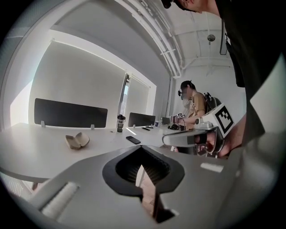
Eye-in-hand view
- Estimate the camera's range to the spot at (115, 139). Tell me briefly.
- Looks like 59cm.
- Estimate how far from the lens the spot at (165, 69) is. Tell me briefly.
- 241cm from the camera.
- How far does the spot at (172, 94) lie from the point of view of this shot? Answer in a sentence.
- The spot at (172, 94) sits about 300cm away.
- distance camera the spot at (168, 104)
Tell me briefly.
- Estimated at 273cm.
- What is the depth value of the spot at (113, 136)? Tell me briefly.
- 61cm or so.
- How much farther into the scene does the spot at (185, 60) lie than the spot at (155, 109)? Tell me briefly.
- 68cm farther.
